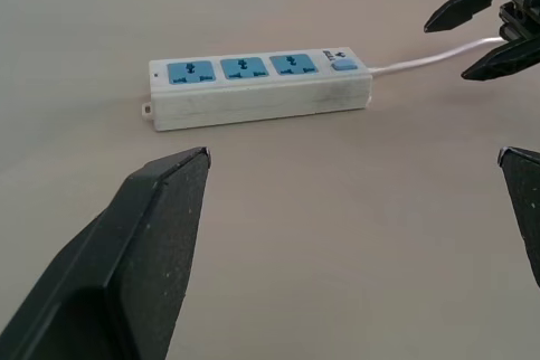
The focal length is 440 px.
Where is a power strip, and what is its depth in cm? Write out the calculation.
Position in the image: (214, 90)
Edge pixels: (151, 96), (372, 80)
Size in the image = √((372 − 151)² + (96 − 80)²) = 222 px
Actual size ≈ 17.9 cm
Depth = focal length × actual size / size in the image = 440 × 17.9 / 222 = 35.5 cm
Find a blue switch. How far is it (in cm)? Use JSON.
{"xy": [348, 64], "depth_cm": 38.0}
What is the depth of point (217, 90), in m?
0.339
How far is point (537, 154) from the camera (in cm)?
9.1
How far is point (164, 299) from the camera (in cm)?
7.4
